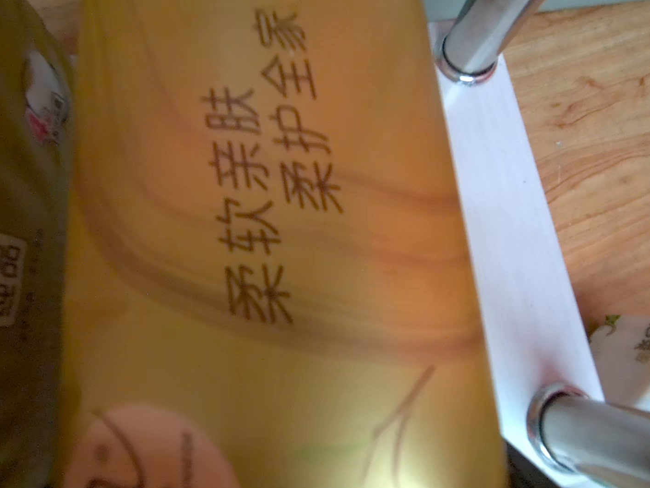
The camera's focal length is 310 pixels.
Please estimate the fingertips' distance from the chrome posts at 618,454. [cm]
Roughly 10 cm.
